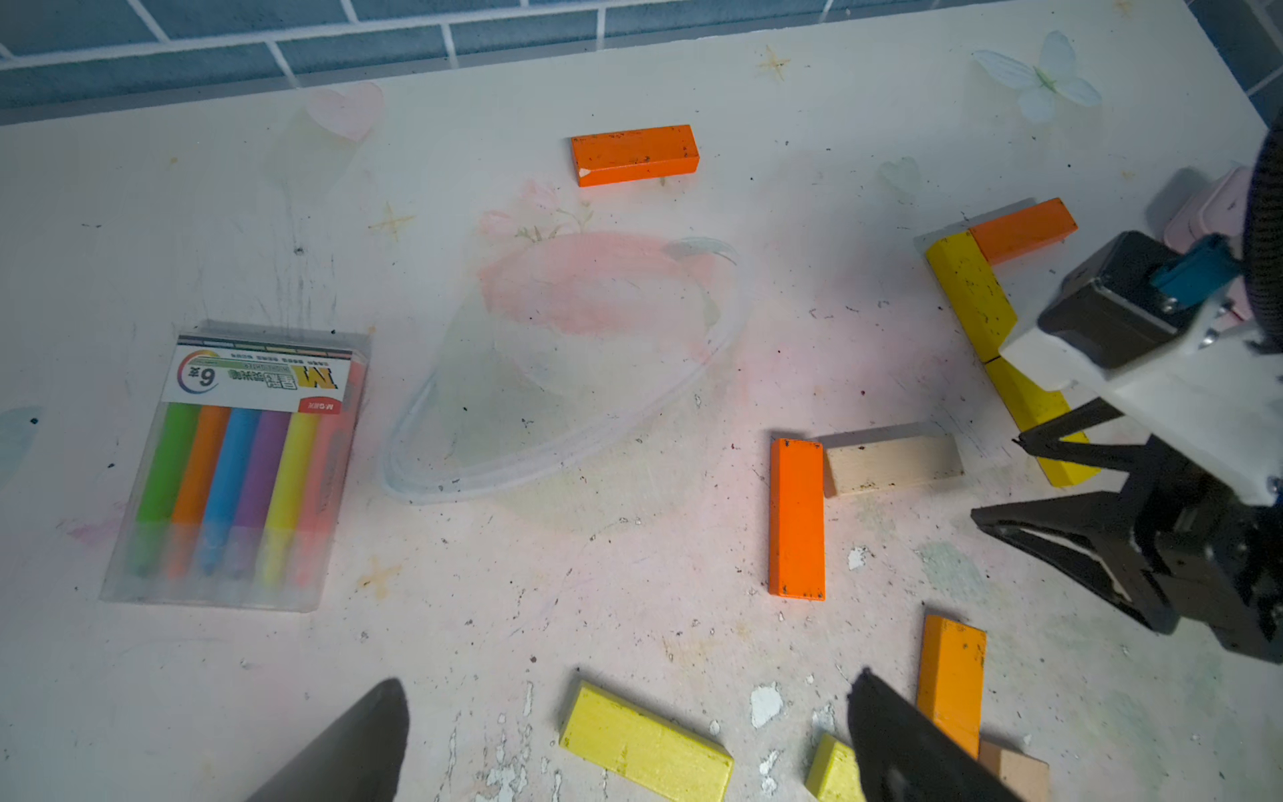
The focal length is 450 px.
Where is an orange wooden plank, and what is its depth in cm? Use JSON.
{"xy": [951, 672], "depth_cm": 25.6}
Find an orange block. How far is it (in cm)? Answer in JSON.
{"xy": [617, 157], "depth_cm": 32.0}
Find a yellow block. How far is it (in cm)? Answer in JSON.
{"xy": [612, 733], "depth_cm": 23.5}
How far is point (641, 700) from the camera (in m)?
0.252
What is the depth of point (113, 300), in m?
0.280
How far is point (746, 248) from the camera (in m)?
0.326
